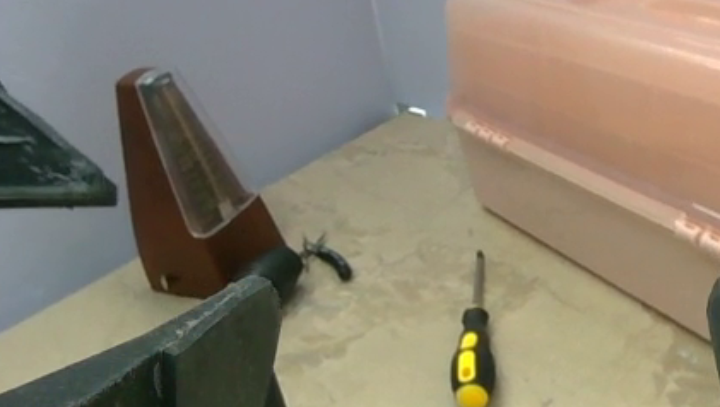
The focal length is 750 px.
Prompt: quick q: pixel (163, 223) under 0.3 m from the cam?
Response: no

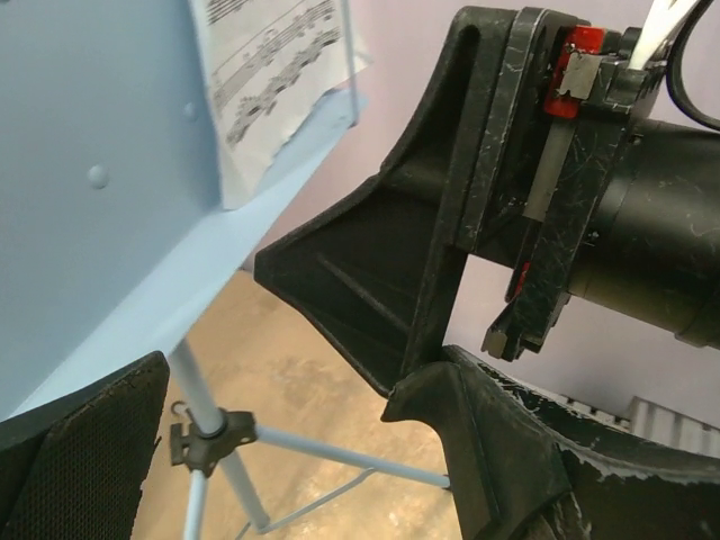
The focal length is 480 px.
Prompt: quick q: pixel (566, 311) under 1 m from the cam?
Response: yes

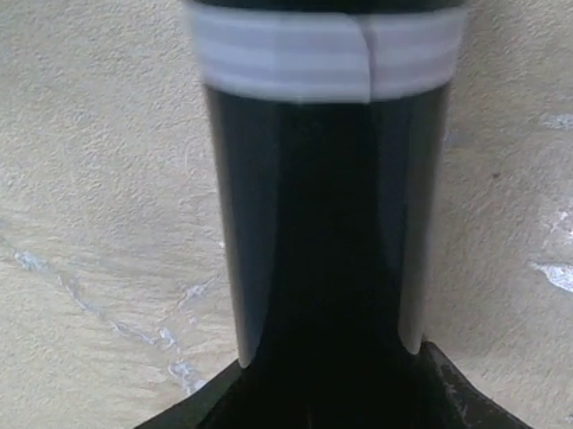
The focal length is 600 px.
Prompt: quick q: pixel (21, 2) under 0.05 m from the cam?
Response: no

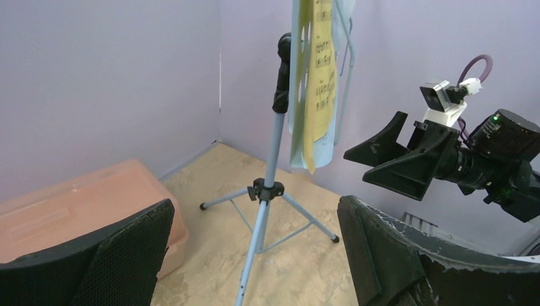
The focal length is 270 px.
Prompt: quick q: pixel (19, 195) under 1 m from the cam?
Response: yes

